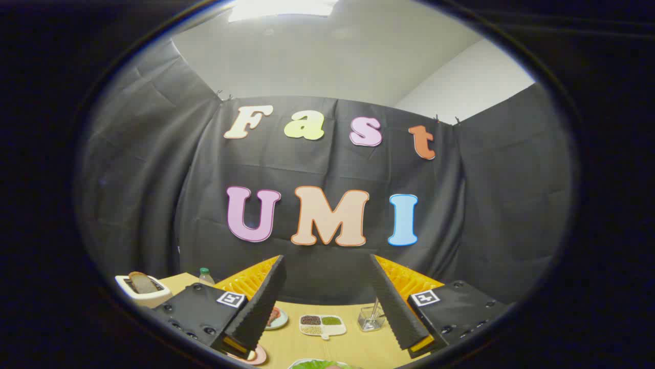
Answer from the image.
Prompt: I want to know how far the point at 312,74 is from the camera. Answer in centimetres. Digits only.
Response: 175.6

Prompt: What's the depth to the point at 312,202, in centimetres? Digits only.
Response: 80.5

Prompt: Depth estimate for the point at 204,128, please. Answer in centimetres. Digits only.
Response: 81.6

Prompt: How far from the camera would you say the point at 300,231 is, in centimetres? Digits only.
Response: 76.4

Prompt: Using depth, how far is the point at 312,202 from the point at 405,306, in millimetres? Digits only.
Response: 755

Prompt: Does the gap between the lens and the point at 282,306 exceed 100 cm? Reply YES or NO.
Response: NO

